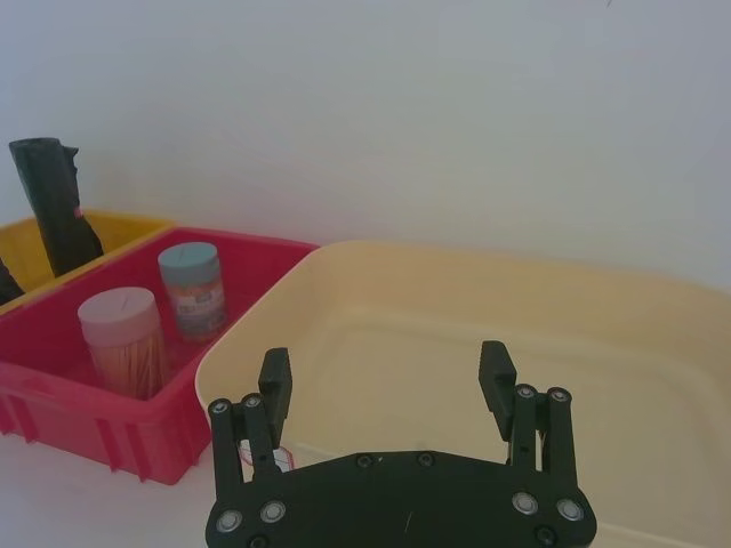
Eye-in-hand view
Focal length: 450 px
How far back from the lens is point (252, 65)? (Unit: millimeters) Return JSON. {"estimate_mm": 423}
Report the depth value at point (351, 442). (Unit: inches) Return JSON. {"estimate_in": 12.1}
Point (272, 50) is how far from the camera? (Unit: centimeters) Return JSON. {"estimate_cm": 41.1}
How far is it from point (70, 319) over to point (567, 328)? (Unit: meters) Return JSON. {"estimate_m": 0.419}
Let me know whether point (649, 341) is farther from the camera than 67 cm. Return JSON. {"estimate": false}
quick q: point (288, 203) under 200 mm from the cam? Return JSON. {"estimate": false}
